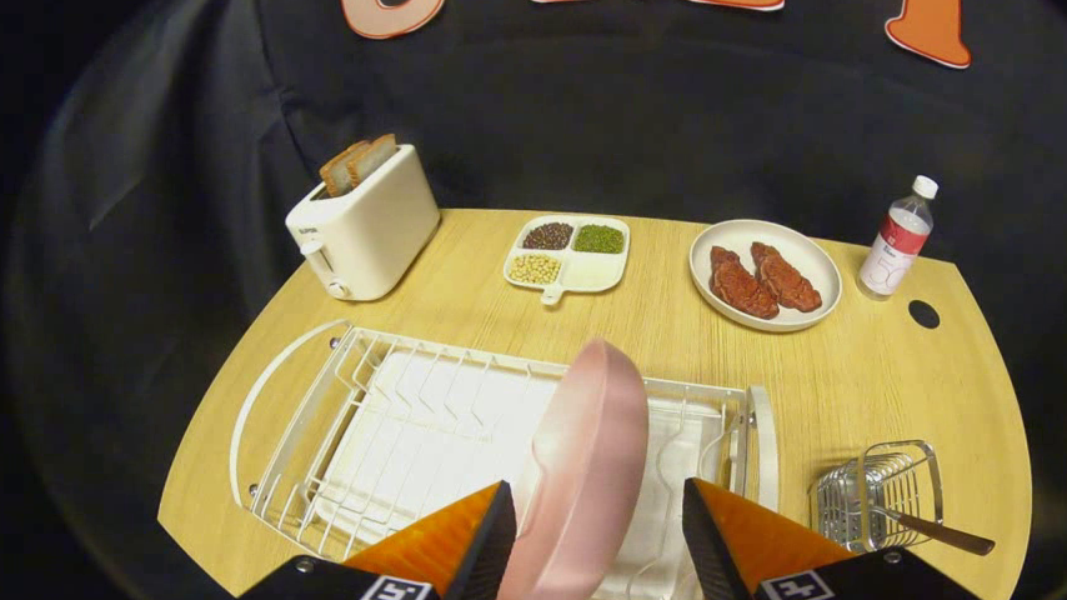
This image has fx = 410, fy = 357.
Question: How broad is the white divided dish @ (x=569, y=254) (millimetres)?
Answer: It's about 152 millimetres across.

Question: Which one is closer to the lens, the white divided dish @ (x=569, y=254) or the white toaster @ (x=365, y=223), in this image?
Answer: The white toaster sits closer.

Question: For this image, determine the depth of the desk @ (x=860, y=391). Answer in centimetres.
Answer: Somewhere near 36 centimetres.

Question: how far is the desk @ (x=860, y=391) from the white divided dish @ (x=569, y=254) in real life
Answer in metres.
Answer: I'd say 0.39 metres.

